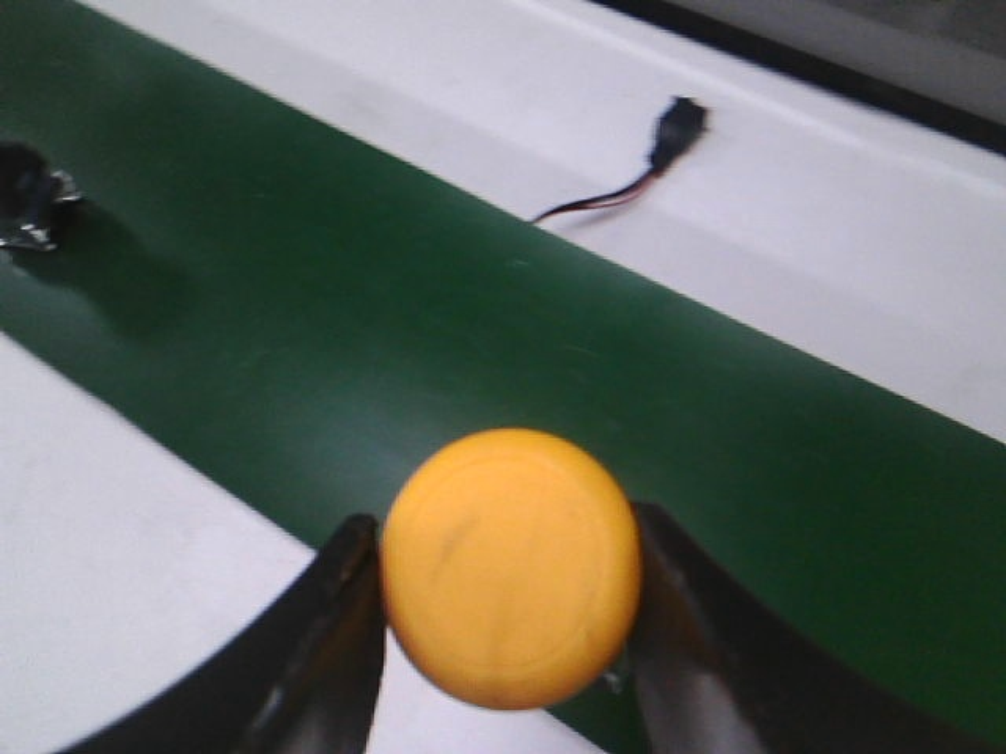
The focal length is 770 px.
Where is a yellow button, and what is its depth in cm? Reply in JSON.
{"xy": [511, 569], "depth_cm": 10.0}
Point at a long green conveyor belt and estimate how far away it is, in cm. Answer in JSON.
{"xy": [302, 310], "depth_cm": 30.7}
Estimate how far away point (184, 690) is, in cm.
7.1
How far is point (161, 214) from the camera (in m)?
0.335
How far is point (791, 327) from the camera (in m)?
0.350
